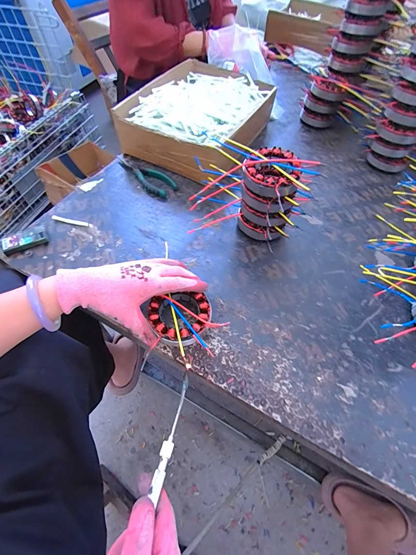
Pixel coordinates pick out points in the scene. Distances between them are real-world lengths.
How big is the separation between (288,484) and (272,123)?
38.23 inches

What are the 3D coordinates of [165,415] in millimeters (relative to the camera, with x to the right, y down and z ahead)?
(-131, 423, 827)

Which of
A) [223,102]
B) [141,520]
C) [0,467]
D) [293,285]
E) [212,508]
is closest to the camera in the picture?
[141,520]

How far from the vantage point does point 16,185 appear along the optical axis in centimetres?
100.1

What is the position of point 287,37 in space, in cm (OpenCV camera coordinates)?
(29.8, -89.8, 101.0)

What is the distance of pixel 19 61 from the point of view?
1152mm

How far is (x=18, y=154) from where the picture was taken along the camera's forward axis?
101.2cm

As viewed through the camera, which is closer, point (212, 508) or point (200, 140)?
point (200, 140)

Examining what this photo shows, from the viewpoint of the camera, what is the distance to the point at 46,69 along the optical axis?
1.191 meters

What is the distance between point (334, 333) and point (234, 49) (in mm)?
677

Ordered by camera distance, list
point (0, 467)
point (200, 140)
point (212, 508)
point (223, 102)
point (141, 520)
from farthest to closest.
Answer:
point (212, 508)
point (223, 102)
point (200, 140)
point (0, 467)
point (141, 520)

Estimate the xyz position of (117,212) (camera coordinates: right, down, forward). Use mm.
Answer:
(-170, -122, 507)

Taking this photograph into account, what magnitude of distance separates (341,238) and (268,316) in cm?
22.5

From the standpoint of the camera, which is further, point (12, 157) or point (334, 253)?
point (12, 157)

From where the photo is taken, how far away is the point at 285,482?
0.738 m

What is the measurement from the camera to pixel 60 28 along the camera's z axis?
3.325 feet

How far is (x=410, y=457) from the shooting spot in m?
0.309

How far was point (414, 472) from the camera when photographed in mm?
301

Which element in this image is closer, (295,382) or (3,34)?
(295,382)

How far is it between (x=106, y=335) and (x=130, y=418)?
0.997 feet

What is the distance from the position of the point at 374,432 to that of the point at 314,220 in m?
0.355

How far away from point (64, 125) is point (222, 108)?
3.004ft

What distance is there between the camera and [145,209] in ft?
1.679
